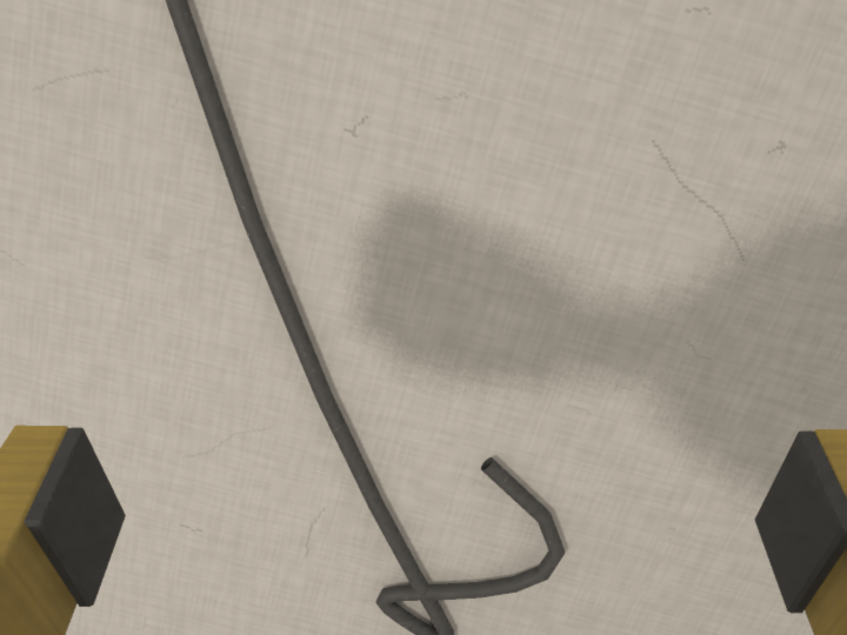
(1) In which direction and by how much should the end effector translate sideways to align with the spot at (159, 402)?
Solution: left 3.3 inches
(2) How far apart are the fingertips and the spot at (159, 139)?
Solution: about 5.3 inches
(3) what's the forward distance to the spot at (784, 119) from the fingertips along the approach axis
Solution: about 4.2 inches
(4) How much lateral travel brings the tool tip in line with the spot at (784, 119)?
Solution: right 3.4 inches
(5) How far forward must the end effector still travel before its fingertips come level with the spot at (159, 402)?
Solution: about 3.3 inches
